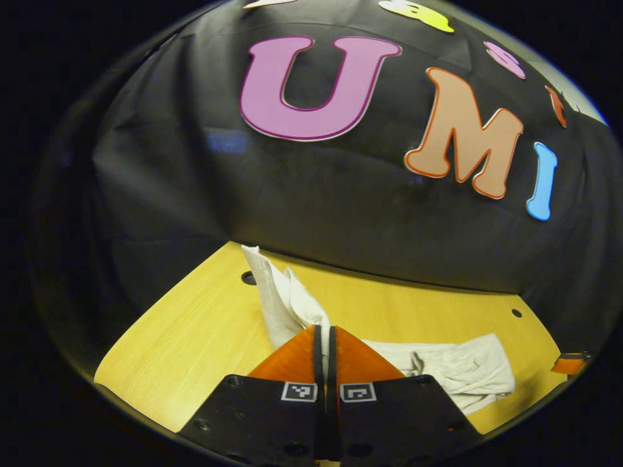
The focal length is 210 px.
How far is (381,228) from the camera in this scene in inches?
17.68

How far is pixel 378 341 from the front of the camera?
324mm

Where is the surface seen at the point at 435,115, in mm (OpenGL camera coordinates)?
(236, 270, -291)

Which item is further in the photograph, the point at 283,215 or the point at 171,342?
the point at 283,215

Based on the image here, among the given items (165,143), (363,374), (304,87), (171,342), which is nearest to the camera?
(363,374)

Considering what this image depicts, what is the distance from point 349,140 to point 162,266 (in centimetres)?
65.2

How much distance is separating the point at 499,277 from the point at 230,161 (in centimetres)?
86.6

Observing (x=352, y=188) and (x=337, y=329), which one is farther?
(x=352, y=188)

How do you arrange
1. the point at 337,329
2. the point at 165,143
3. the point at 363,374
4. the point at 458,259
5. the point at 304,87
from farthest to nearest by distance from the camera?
the point at 458,259, the point at 165,143, the point at 304,87, the point at 337,329, the point at 363,374

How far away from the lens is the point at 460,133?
297 mm

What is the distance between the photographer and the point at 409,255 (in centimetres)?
47.4

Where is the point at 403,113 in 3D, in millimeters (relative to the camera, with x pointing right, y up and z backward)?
(170, 264, -305)

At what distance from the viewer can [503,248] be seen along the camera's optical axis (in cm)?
39.7

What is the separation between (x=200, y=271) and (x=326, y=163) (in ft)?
1.31

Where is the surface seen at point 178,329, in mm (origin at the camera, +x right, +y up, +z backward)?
(-239, -187, -271)

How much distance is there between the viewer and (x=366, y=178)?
0.39 metres

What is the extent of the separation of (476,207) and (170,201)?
763 millimetres

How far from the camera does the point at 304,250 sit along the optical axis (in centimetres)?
52.3

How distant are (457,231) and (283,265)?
453 mm

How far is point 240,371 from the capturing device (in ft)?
0.75

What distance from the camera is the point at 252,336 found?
304 millimetres

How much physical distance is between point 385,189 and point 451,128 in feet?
0.71

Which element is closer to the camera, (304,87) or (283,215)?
(304,87)
